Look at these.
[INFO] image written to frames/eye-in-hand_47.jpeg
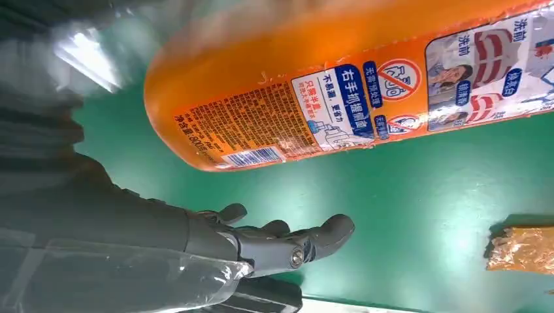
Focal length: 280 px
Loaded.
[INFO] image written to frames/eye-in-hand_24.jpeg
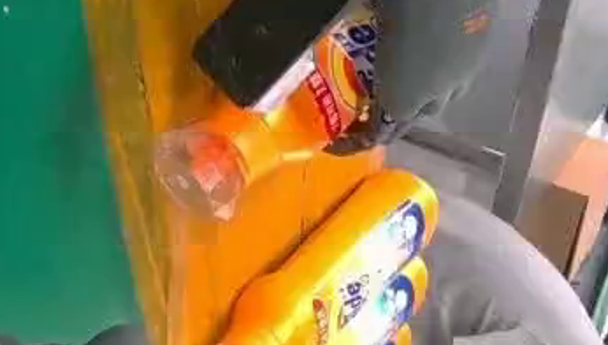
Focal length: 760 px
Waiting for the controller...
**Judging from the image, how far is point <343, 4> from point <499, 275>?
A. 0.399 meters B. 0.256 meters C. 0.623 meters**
C

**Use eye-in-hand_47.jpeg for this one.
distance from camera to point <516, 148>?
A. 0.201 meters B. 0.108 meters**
A

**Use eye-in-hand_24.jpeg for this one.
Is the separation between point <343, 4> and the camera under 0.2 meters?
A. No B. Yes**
A

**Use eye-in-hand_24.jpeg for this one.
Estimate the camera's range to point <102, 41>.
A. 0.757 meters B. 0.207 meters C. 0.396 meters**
C

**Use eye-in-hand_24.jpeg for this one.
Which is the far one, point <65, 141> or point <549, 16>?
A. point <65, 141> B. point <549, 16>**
B

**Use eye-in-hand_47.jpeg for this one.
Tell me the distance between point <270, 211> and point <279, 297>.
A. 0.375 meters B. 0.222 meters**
A

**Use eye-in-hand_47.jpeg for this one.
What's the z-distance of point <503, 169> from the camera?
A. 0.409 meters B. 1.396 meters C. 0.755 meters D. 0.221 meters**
D

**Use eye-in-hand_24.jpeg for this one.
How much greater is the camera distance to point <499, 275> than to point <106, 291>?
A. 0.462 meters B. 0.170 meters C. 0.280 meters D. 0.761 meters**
A

